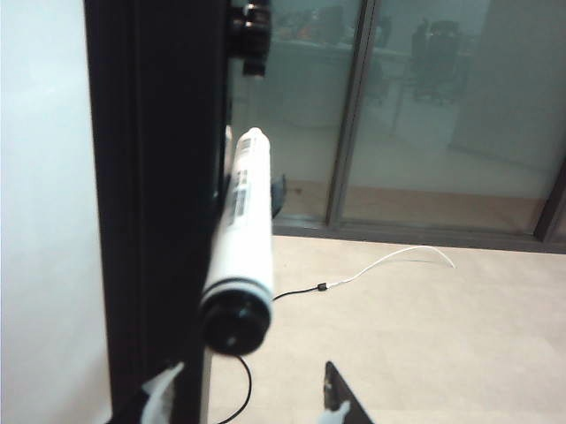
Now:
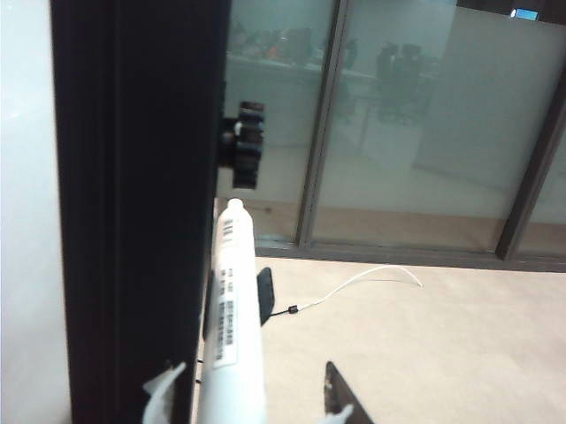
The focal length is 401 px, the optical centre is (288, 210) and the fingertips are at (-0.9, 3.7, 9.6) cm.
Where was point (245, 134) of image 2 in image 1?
[253, 14]
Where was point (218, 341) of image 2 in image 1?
[231, 214]
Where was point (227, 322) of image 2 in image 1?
[240, 202]
